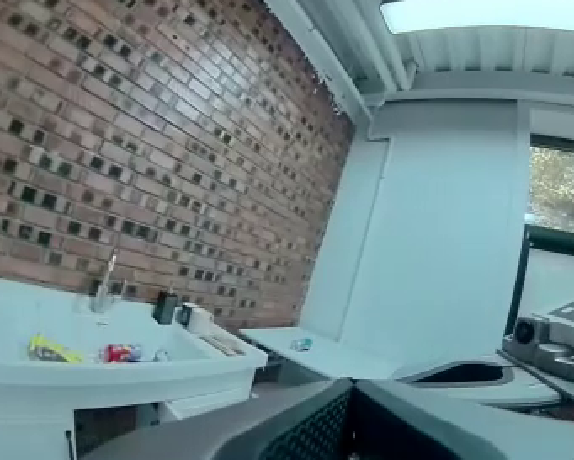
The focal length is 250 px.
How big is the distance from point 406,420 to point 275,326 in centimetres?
158.6

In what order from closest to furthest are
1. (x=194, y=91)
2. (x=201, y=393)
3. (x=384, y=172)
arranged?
(x=201, y=393) < (x=194, y=91) < (x=384, y=172)

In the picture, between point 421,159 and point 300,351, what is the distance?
1319mm

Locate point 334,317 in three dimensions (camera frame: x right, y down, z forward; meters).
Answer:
(0.276, 0.538, 1.481)

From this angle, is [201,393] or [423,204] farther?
[423,204]

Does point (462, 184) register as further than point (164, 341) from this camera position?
Yes

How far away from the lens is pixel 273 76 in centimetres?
123.0

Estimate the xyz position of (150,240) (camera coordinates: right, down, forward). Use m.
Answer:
(-0.530, 0.032, 0.970)

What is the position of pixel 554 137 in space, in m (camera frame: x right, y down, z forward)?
(1.567, -0.631, 0.987)

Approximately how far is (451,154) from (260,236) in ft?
4.04

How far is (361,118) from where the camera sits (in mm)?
1803

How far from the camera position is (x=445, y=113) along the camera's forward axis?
55.19 inches

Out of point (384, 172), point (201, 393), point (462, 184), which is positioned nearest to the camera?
point (201, 393)

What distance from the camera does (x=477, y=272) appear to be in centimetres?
105.8

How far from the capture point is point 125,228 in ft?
2.93

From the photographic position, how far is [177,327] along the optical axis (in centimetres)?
88.9

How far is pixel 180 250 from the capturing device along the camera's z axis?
1069 mm

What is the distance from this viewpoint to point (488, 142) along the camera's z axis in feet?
3.87

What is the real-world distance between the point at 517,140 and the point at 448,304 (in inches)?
41.45

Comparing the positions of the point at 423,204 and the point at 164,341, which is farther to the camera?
the point at 423,204

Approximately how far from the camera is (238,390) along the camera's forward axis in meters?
0.79

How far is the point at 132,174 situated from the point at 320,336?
127.4cm

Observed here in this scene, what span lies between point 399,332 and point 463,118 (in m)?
1.39
